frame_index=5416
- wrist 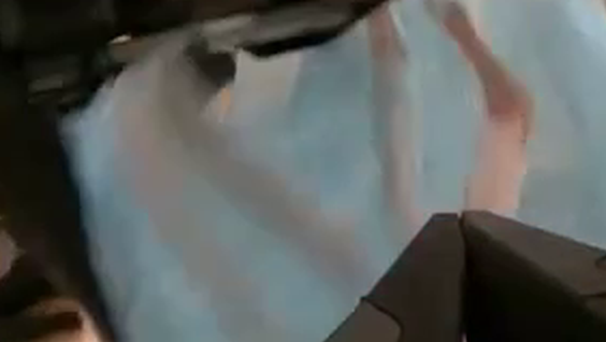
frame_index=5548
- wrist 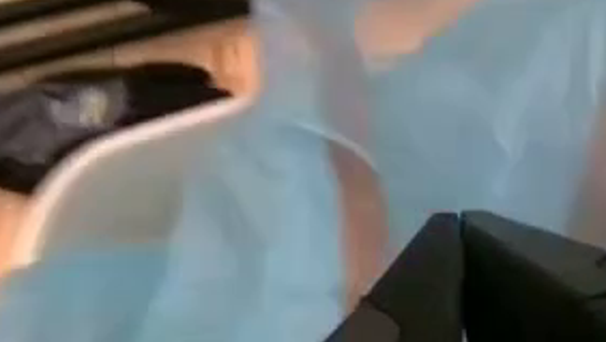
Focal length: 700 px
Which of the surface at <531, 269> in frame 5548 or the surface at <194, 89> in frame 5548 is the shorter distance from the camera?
Looks like the surface at <531, 269> in frame 5548.

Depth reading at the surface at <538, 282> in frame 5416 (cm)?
The camera is 7.6 centimeters from the surface at <538, 282> in frame 5416.

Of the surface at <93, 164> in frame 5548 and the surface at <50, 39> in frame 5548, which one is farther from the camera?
The surface at <50, 39> in frame 5548 is deeper.

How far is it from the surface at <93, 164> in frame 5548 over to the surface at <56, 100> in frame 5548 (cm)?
I get 39.3 centimeters.

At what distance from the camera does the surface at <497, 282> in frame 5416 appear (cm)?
Roughly 8.3 centimeters.

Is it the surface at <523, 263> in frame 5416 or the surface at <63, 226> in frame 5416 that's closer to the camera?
The surface at <523, 263> in frame 5416, by the look of it.

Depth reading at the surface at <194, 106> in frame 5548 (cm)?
Maybe 54.2 centimeters.

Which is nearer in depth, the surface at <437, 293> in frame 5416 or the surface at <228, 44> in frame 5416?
Looks like the surface at <437, 293> in frame 5416.

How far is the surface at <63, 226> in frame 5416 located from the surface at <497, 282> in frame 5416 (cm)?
Estimated: 11.4 centimeters.

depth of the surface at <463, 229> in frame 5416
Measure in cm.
About 9.7 centimeters.

